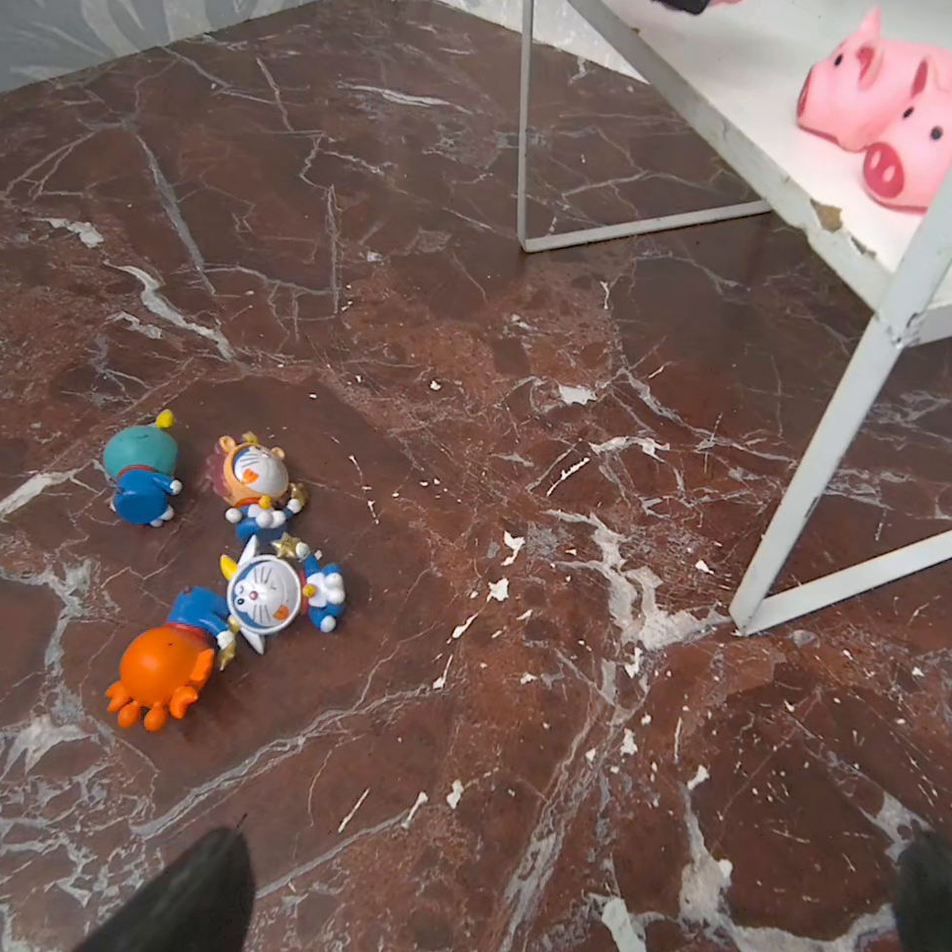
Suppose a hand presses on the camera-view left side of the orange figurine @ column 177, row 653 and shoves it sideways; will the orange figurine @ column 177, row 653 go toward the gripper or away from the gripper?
Toward the gripper.
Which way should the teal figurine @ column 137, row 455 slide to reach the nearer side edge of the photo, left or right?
Left.
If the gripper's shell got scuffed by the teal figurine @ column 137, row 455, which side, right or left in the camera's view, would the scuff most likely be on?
Left.
